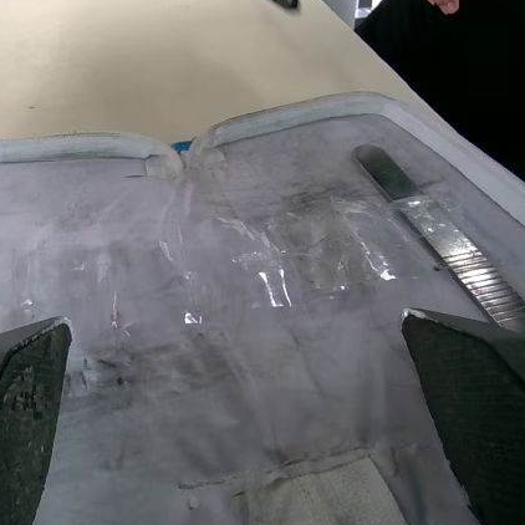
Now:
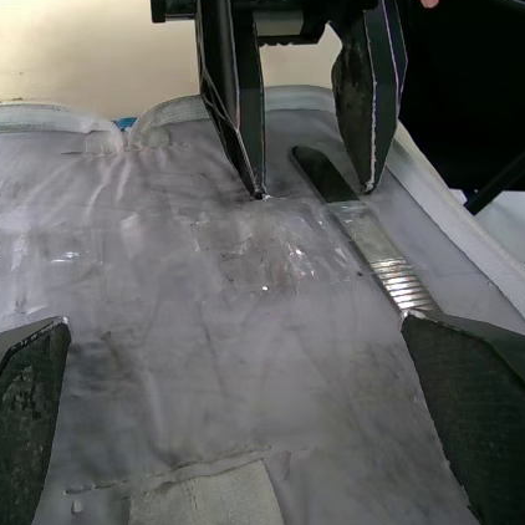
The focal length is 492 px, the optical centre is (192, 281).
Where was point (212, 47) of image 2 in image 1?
moved
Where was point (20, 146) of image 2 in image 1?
[86, 168]
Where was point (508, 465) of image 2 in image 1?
on the gripper
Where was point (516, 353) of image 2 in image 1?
on the gripper
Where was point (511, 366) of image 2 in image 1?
on the gripper
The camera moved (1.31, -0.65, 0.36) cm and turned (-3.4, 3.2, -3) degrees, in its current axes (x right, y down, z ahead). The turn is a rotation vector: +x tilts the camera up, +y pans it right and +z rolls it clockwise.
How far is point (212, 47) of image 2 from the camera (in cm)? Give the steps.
In image 1: it moved, so can't triangulate
Depth by eye ≈ 13.4 cm
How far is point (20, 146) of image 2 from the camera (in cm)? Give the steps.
In image 1: (86, 168)
Lens distortion: small
With the camera's turn undone = (86, 168) rotated by (3.4, -3.2, 3) degrees = (62, 129)
Parallax in x = 62 - 20 = 42 px
Pixels from centre = 62 - 192 = -130 px
Depth = (focal length × move right - pixels from centre × move ahead) / parallax = (492 × 1.31 - (-130) × 0.36) / 42 = (644.52 - (-46.8)) / 42 = 691.32 / 42 = 16.5 cm
